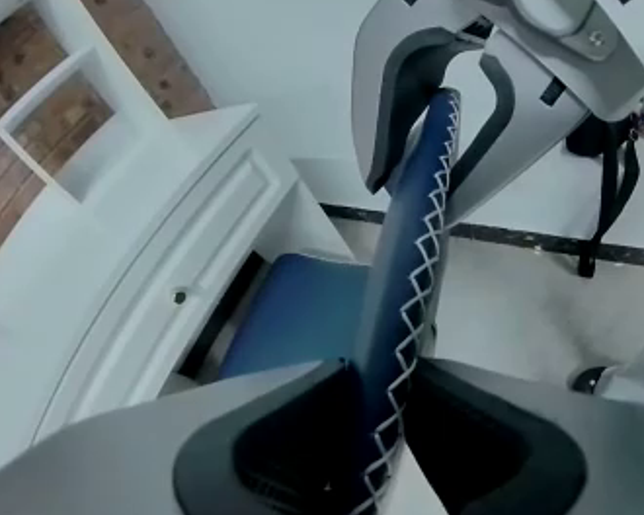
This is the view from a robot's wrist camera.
Operator: Depth comparison between the spot at x=104, y=297 and the spot at x=432, y=367: which is farther? Answer in a sentence.
Robot: Out of the spot at x=104, y=297 and the spot at x=432, y=367, the one further from the camera is the spot at x=104, y=297.
Operator: please estimate depth for the spot at x=336, y=209
Use meters. Answer in a sentence.
Robot: In this image, the depth of the spot at x=336, y=209 is roughly 1.258 m.
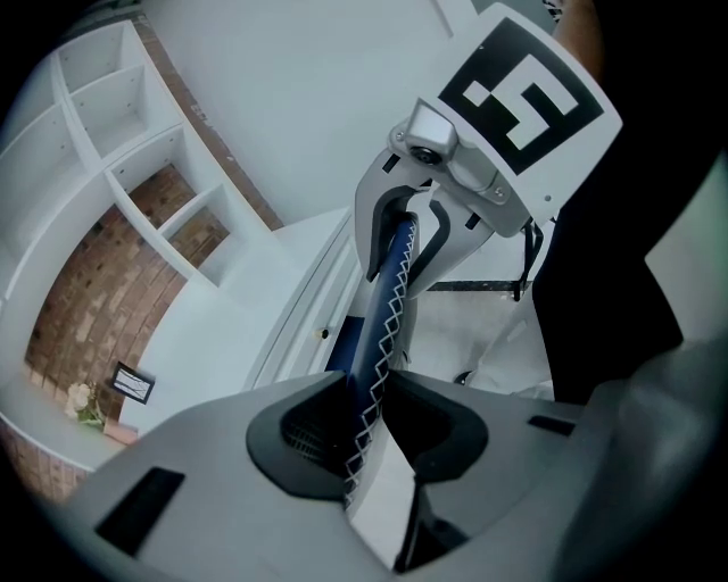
Operator: Depth comparison between the chair at x=383, y=297 and the spot at x=307, y=387: which is farther? Answer in a sentence.
Robot: Out of the chair at x=383, y=297 and the spot at x=307, y=387, the one further from the camera is the chair at x=383, y=297.
Operator: please estimate depth for the spot at x=311, y=199
Use meters. Answer in a sentence.
Robot: In this image, the depth of the spot at x=311, y=199 is roughly 0.789 m.
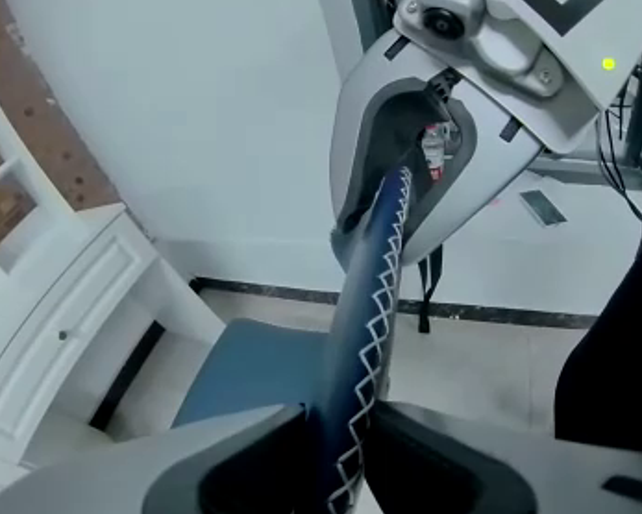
Operator: Depth comparison between the spot at x=98, y=187 and the stitched blue backrest at x=365, y=337: which is farther? Answer in a sentence.
Robot: Out of the spot at x=98, y=187 and the stitched blue backrest at x=365, y=337, the one further from the camera is the spot at x=98, y=187.
Operator: please estimate depth for the spot at x=526, y=328
Use meters. Answer in a sentence.
Robot: In this image, the depth of the spot at x=526, y=328 is roughly 0.822 m.
